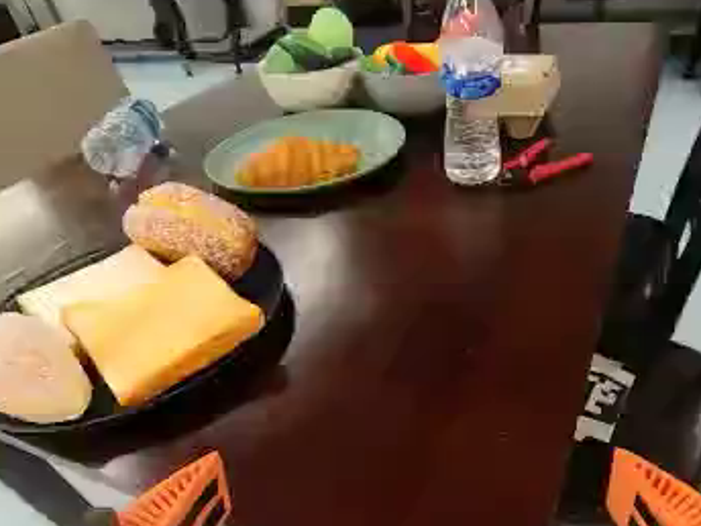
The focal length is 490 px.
The camera is separated from the croissant located at column 294, row 164 by 598 mm.
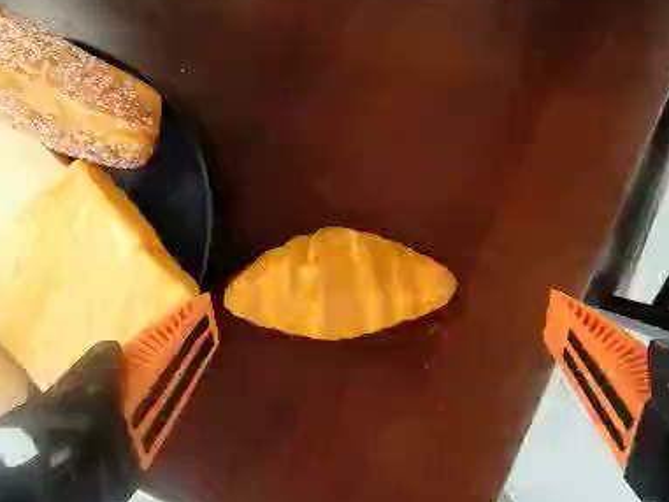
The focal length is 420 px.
The camera is separated from the black plate located at column 183, row 200 by 292 mm.
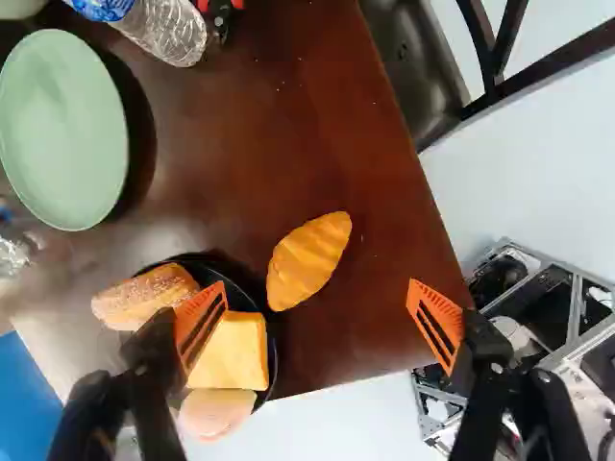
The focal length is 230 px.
The camera is separated from the bread plate located at column 243, row 297 by 295 mm.
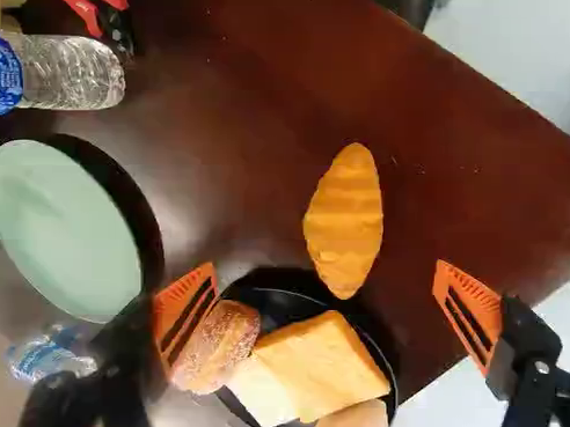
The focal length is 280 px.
The camera is separated from the pale green plate located at column 60, row 233 by 411 mm.
